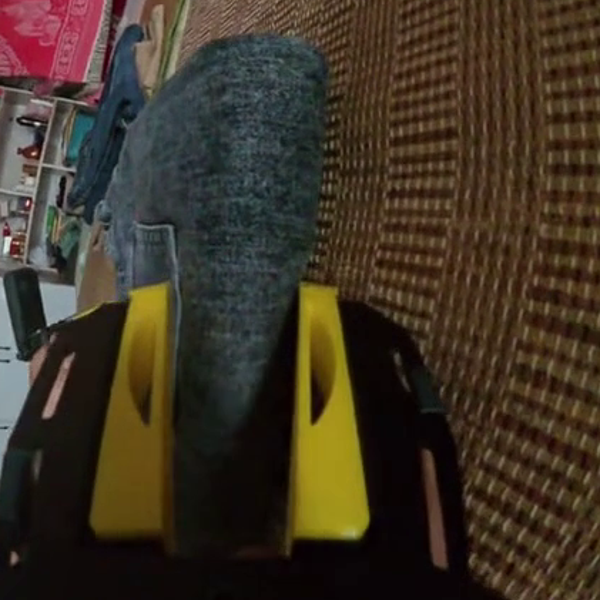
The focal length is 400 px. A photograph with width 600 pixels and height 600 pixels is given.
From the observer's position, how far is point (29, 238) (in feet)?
8.400

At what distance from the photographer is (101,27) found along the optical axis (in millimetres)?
2026

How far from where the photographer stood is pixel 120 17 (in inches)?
83.28

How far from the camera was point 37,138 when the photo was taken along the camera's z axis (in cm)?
240.9

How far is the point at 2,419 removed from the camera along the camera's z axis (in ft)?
7.291
